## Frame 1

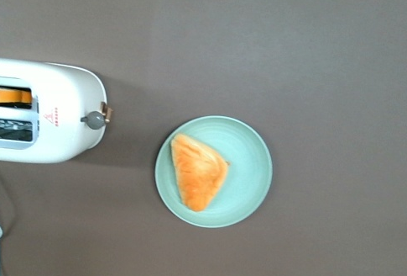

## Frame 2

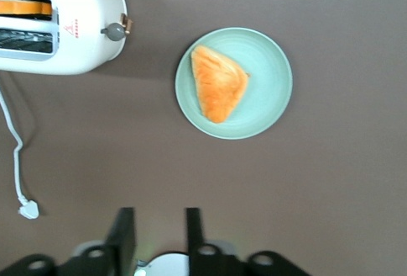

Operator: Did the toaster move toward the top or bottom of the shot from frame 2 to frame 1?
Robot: bottom
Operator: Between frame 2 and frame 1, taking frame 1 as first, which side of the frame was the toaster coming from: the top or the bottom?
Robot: the bottom
